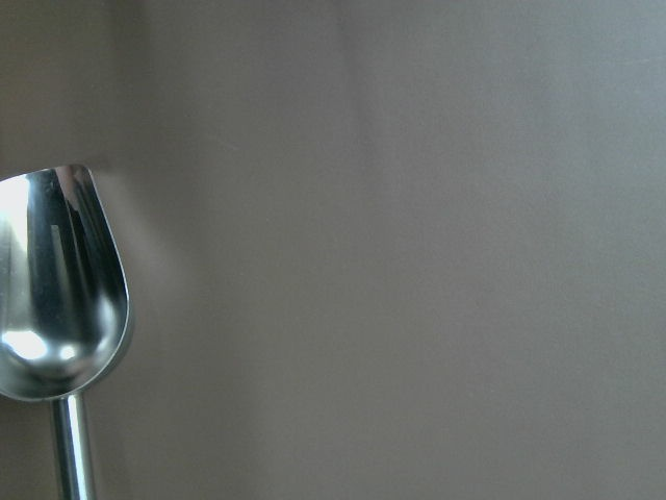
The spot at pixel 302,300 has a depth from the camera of 12.7 inches.
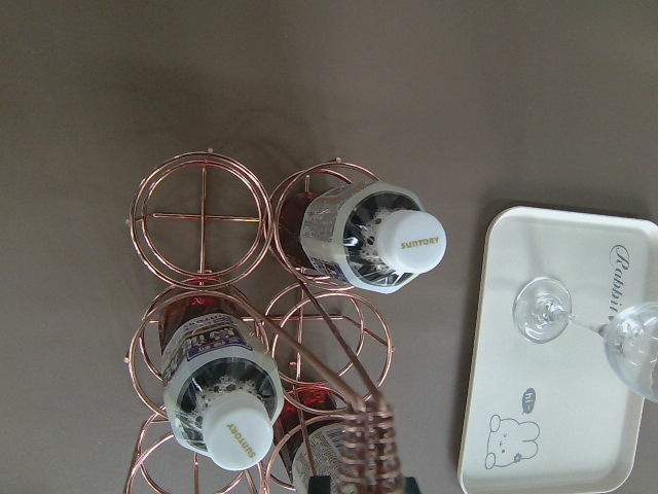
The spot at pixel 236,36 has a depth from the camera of 15.8 inches.
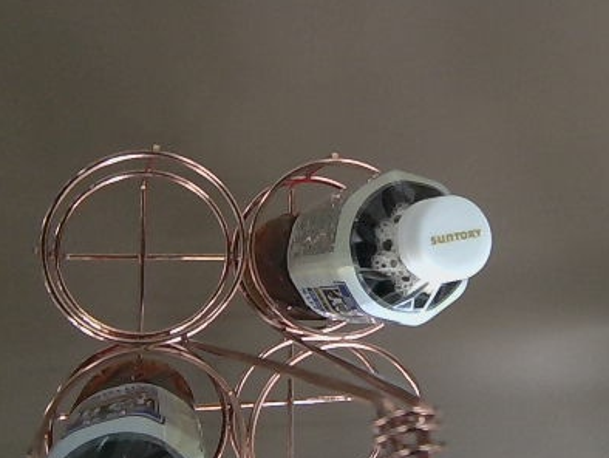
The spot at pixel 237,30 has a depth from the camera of 20.6 inches.
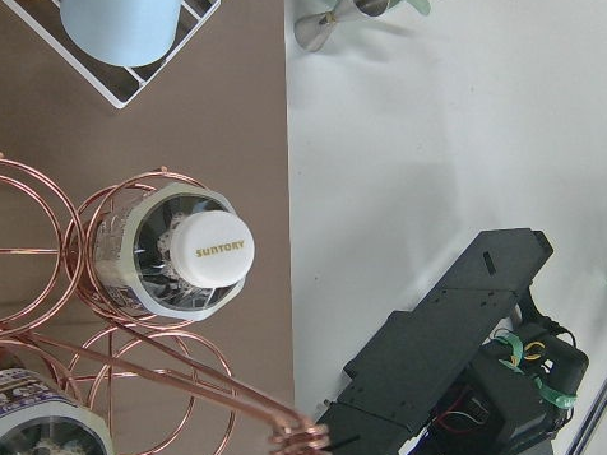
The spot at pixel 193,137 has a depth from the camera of 19.8 inches.
